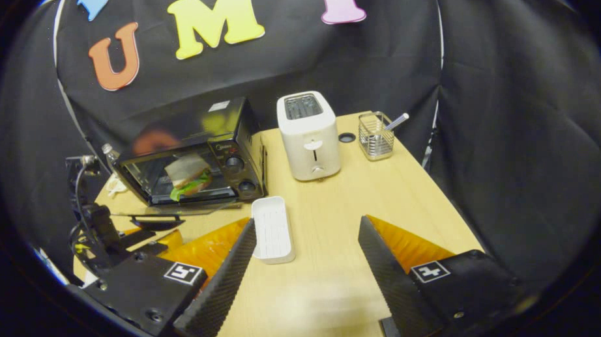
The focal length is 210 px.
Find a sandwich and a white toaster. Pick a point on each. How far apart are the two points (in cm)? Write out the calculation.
Sandwich: at (188, 170), depth ≈ 46.2 cm
White toaster: at (306, 118), depth ≈ 44.6 cm
Gap across the image ≈ 32.7 cm
Depth gap = 46.2 − 44.6 = 1.6 cm
Total distance = √(gap across the image² + depth gap²) = √(32.7² + 1.6²) = 32.7 cm
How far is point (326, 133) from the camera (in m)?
0.435
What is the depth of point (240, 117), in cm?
43.2
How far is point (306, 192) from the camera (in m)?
0.472
